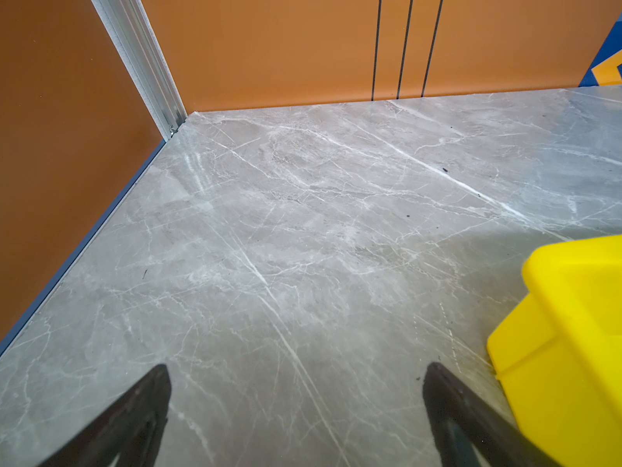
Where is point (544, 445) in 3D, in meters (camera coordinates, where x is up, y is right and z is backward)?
(-0.084, 0.100, -0.117)

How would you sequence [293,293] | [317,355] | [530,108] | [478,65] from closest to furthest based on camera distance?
[317,355], [293,293], [530,108], [478,65]

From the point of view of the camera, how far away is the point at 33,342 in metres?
0.190

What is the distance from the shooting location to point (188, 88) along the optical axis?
415mm

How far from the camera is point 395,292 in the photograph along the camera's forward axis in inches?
7.47

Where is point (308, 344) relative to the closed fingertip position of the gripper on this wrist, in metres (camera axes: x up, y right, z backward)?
(-0.019, 0.003, -0.078)

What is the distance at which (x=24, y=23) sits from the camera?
0.250m

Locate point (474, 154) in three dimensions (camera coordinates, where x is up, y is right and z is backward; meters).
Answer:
(0.077, 0.169, -0.279)

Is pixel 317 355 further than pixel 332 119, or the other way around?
pixel 332 119

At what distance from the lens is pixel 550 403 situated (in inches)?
4.37

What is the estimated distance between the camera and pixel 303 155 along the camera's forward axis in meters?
0.309

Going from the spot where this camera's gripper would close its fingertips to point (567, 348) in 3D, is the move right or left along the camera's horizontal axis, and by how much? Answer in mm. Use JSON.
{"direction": "right", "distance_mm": 96}

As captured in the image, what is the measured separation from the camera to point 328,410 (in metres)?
0.149

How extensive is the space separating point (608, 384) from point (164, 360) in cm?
21.3

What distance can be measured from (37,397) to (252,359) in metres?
0.143

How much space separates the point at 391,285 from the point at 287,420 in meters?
0.106

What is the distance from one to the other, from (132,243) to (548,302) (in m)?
0.298

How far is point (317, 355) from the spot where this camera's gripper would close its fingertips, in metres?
0.077

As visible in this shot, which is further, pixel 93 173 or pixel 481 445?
pixel 93 173

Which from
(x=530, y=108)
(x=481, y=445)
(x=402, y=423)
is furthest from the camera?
(x=530, y=108)

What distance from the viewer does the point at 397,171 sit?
0.900ft

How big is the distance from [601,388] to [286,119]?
1.209ft

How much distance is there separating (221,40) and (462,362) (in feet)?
1.465

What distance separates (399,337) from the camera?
171 mm

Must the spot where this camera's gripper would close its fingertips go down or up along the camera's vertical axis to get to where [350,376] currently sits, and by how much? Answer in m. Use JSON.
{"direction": "down", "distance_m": 0.031}

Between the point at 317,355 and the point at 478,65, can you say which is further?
the point at 478,65

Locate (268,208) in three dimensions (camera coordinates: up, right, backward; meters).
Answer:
(0.023, -0.043, -0.258)
